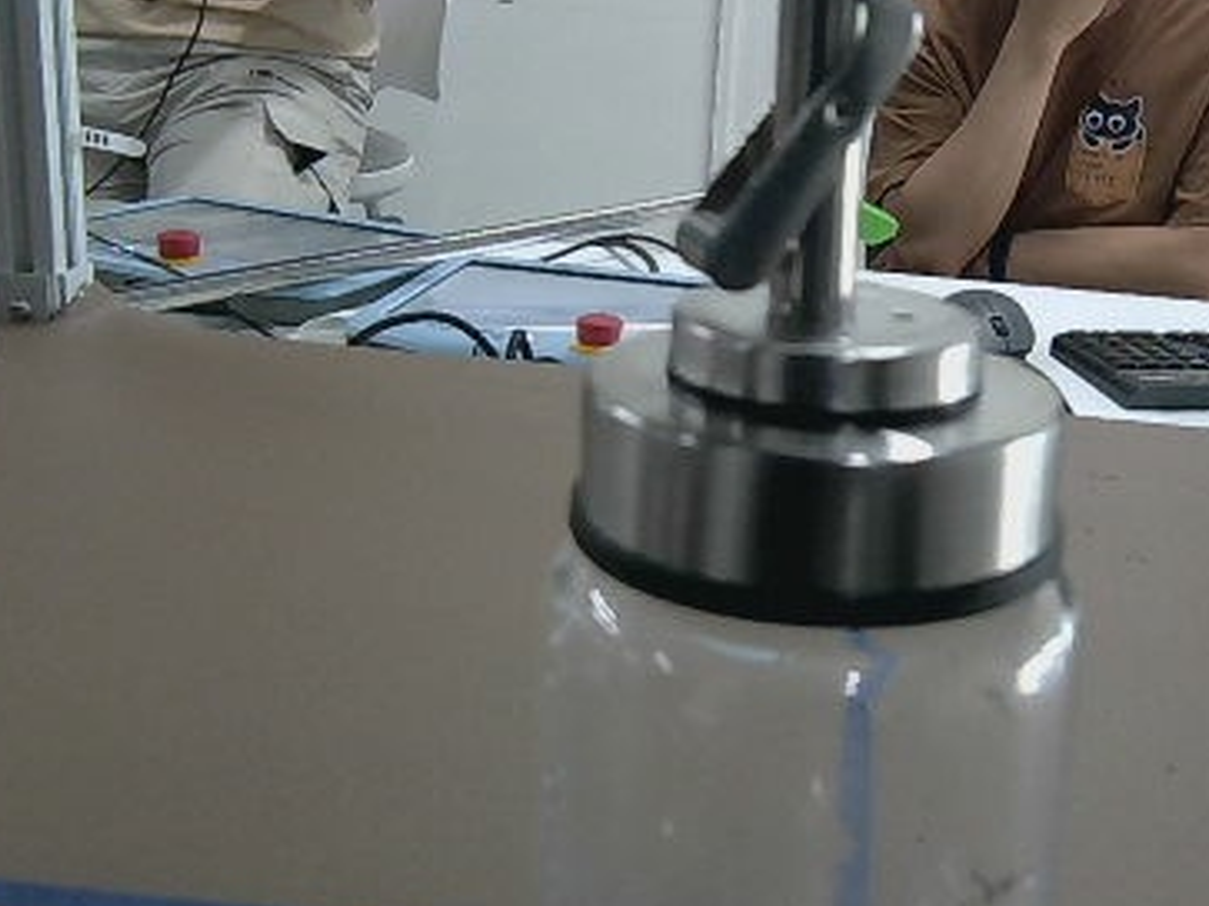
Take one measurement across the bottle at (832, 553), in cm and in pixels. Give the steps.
True size ≈ 5.1 cm
Edge pixels: (560, 549), (1059, 557)
Size in the image = sqrt((1059 - 560)^2 + (557 - 549)^2) = 499 px
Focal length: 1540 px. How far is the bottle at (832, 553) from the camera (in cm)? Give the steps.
Distance = focal length * true size / size in the image = 1540 * 5.1 / 499 = 15.7 cm
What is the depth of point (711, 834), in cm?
14.9
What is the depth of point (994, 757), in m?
0.150
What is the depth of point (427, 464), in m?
0.576
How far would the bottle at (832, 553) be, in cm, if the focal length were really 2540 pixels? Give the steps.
Distance = focal length * true size / size in the image = 2540 * 5.1 / 499 = 26.0 cm
